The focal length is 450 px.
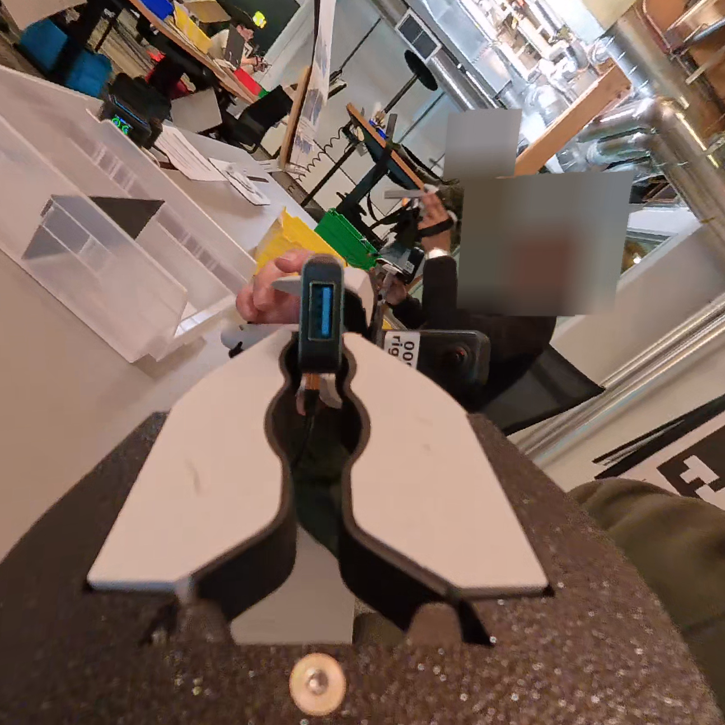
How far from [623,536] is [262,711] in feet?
1.55

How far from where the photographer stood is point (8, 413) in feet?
0.92

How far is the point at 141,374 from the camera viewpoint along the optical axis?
412mm

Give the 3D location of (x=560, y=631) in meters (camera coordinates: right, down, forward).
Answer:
(0.025, 0.035, 0.059)

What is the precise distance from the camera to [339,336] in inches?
4.07

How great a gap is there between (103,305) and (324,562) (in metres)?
0.32

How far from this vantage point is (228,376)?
0.336 ft

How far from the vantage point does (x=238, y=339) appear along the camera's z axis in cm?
32.8

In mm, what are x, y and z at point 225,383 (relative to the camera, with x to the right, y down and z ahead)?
(-32, 5, 100)

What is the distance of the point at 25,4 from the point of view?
2.46 meters

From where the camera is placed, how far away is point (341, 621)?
391 mm

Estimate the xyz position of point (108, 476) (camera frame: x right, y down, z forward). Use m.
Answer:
(-0.045, 0.020, 0.074)

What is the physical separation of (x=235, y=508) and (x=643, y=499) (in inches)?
19.90

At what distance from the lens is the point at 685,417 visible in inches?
33.58

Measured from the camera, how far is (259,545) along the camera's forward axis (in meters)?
0.07
